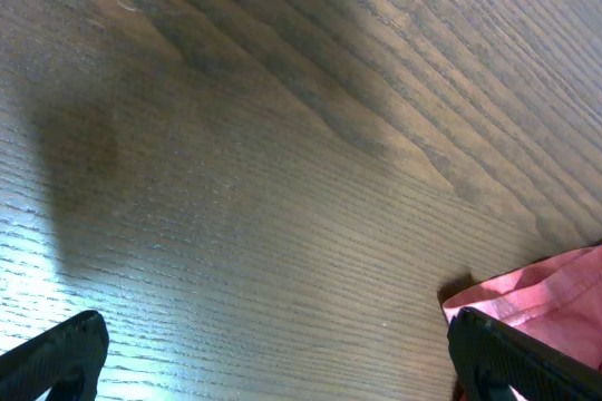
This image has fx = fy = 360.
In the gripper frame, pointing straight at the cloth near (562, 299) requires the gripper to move down.
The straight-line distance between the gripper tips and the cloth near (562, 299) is 0.261 m.
